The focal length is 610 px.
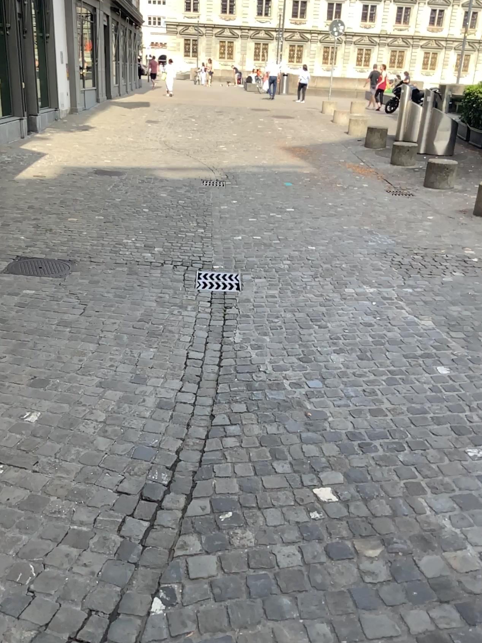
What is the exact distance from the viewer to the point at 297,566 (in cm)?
208

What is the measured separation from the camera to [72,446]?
2662mm

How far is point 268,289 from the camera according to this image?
480cm

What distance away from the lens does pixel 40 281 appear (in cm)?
465

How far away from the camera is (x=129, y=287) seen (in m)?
4.67

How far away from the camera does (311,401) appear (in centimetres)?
319

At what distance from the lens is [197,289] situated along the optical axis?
474cm

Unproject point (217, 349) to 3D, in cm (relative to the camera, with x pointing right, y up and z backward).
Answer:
(-15, -18, -375)

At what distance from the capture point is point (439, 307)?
4530 millimetres

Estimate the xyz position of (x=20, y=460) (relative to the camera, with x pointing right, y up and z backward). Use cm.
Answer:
(-93, -59, -254)

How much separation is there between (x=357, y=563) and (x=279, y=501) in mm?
420

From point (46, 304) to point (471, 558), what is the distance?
3.15 meters

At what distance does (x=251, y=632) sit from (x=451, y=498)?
105 centimetres

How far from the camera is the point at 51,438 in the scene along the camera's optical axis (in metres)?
2.71

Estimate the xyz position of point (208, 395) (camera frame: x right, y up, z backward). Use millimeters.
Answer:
(-171, -394, -3223)

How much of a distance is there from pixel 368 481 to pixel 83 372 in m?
1.65

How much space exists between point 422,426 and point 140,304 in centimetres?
224

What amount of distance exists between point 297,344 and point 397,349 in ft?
2.04
